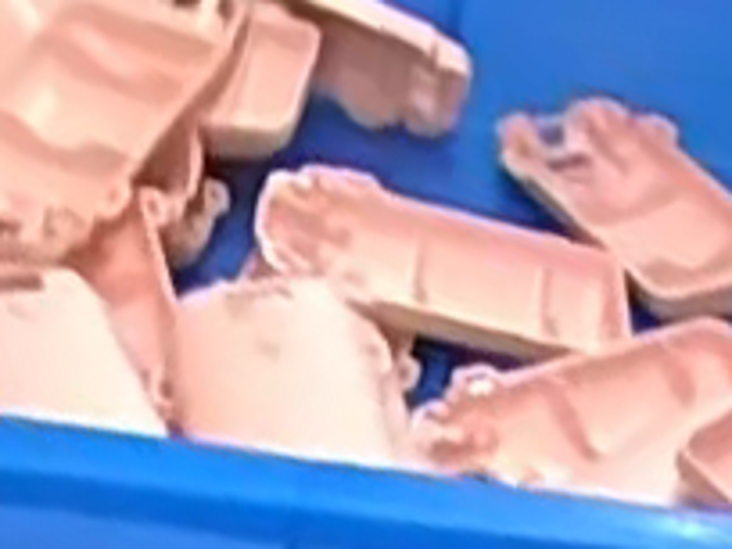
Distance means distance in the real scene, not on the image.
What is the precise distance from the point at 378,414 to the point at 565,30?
7.61 inches

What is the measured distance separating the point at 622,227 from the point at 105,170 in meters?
0.163

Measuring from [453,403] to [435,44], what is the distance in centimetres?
13.9

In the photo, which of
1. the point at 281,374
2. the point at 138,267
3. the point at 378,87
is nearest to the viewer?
the point at 281,374

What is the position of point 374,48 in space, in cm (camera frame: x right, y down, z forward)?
(0.3, -6.3, 64.6)

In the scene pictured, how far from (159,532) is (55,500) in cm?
2.0

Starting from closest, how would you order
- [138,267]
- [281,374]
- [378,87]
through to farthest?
[281,374] → [138,267] → [378,87]

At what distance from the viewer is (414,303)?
0.561 meters

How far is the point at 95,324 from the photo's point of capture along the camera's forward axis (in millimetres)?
512

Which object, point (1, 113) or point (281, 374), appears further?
point (1, 113)

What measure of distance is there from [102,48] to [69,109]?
1.8 cm

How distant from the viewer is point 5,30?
1.922 feet

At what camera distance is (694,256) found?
2.059 feet

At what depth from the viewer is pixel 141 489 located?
0.418 m

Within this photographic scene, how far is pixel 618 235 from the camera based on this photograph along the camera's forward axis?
640mm

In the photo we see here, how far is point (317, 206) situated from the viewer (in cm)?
58.5

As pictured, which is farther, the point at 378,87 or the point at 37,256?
the point at 378,87

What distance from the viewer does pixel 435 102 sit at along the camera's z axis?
65.3cm

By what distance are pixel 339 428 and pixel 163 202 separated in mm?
95

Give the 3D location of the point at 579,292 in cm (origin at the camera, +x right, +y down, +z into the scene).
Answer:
(5.4, 0.5, 58.4)

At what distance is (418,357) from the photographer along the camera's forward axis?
562mm

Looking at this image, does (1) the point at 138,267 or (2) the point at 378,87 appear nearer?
(1) the point at 138,267

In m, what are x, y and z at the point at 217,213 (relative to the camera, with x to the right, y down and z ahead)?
(-0.039, -0.016, 0.612)
